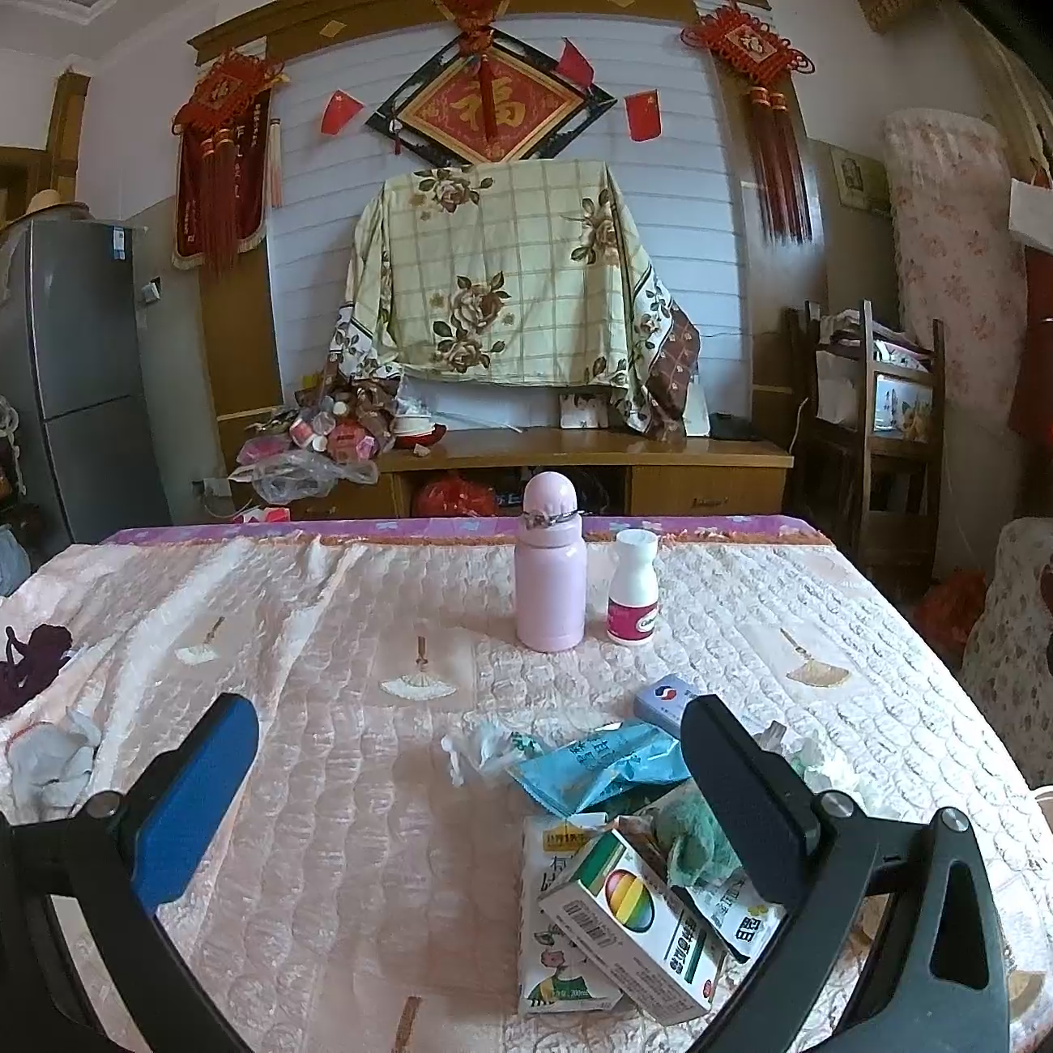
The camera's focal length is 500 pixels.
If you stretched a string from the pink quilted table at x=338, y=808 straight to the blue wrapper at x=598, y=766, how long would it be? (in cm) 18.4 centimetres
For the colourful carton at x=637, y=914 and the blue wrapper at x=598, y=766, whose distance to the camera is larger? the blue wrapper
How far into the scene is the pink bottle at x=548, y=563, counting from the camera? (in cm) 43.8 centimetres
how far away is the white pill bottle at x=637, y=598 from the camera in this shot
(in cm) 45.0 centimetres
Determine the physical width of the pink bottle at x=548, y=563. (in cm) 6.8 centimetres
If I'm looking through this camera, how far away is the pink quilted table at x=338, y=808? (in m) 0.316 metres
